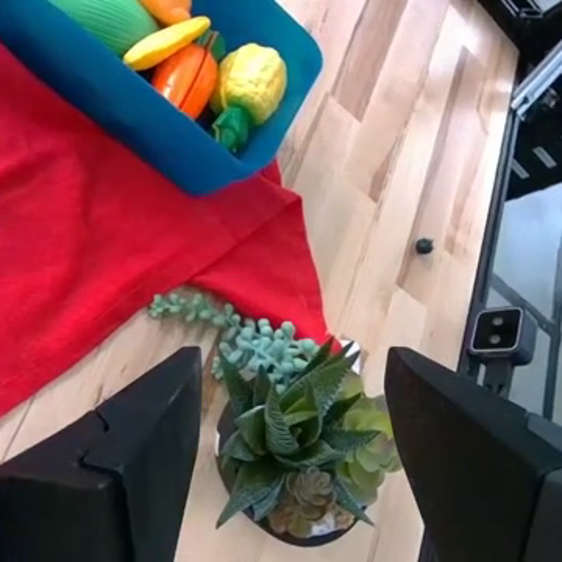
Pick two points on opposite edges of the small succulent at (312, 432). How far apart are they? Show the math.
True span ≈ 6.9 cm
Endpoints: (232, 435), (375, 430)
Span in the image = √((375 − 232)² + (435 − 430)²) = 143 px
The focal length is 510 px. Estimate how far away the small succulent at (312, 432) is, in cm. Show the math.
Depth = focal length × true span / span in the image = 510 × 6.9 / 143 = 24.6 cm
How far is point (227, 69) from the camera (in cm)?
33.7
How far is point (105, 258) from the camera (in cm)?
30.2
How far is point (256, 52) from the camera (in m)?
0.338
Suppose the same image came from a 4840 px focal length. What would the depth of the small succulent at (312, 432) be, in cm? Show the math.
Depth = focal length × true span / span in the image = 4840 × 6.9 / 143 = 233.5 cm
